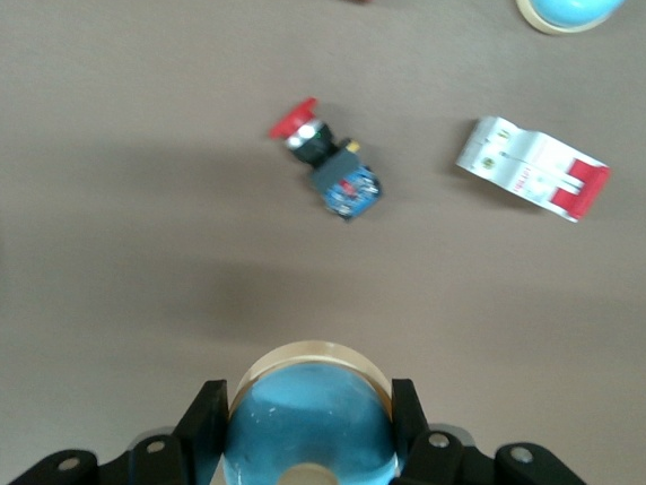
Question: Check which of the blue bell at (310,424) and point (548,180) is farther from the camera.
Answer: point (548,180)

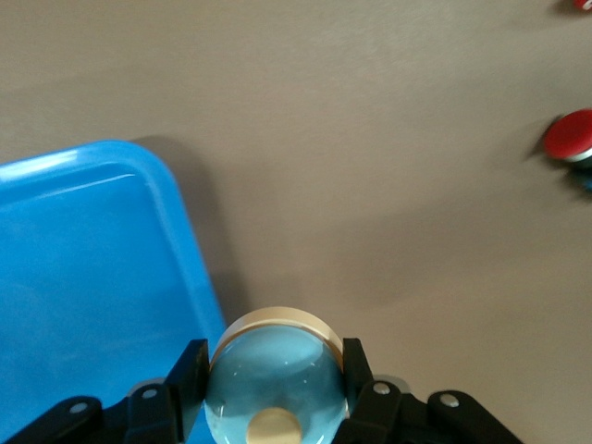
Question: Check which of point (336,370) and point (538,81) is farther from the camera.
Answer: point (538,81)

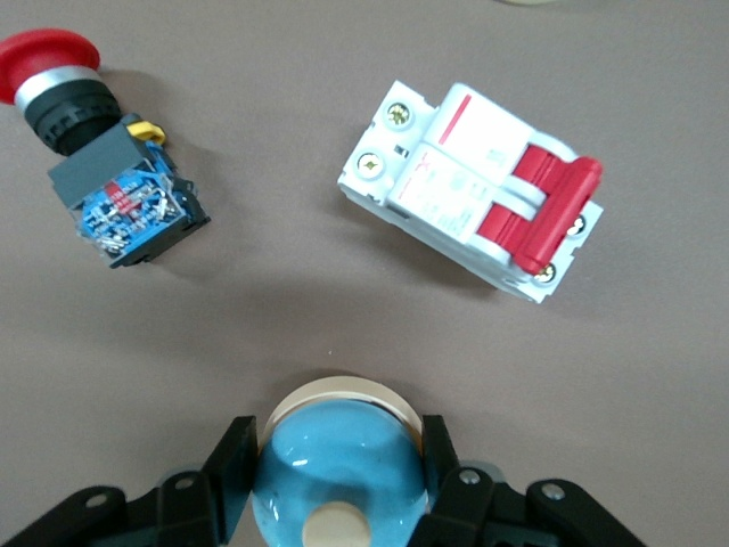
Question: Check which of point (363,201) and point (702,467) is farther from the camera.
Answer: point (702,467)

